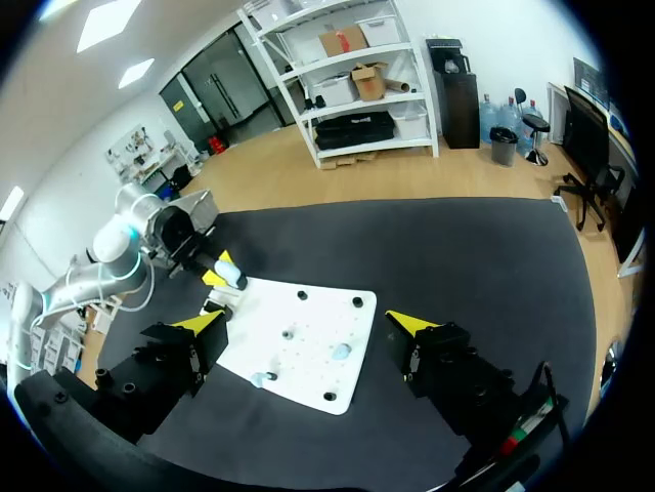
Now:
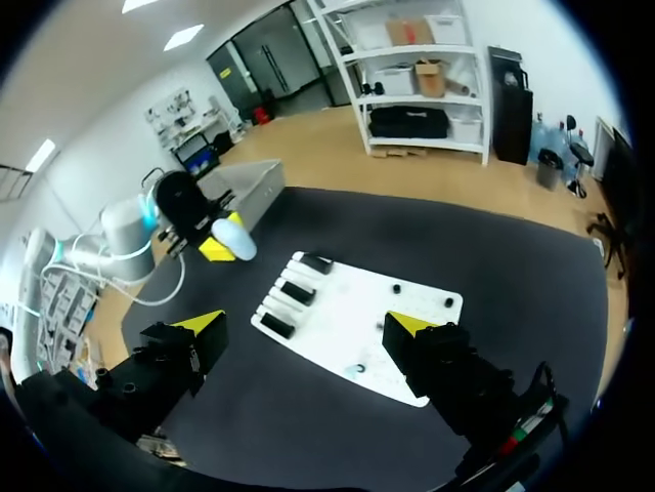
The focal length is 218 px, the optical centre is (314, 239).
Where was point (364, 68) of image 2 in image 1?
[305, 83]
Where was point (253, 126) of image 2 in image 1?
[210, 157]
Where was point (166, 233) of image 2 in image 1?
moved
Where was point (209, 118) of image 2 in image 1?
[166, 153]
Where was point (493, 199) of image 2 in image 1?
[448, 188]
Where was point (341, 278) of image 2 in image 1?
[256, 290]
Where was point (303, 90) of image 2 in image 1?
[255, 114]
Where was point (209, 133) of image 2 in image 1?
[167, 169]
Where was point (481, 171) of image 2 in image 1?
[433, 163]
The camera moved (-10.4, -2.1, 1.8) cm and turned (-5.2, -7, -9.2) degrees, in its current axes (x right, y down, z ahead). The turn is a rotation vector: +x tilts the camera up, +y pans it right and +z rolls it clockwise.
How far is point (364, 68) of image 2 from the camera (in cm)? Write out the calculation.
Match in image 1: (305, 83)
Lens distortion: too large to triangulate
Estimated depth ≈ 156.7 cm
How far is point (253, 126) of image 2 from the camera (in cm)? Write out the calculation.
Match in image 1: (210, 157)
Lens distortion: too large to triangulate
Estimated depth ≈ 450.8 cm
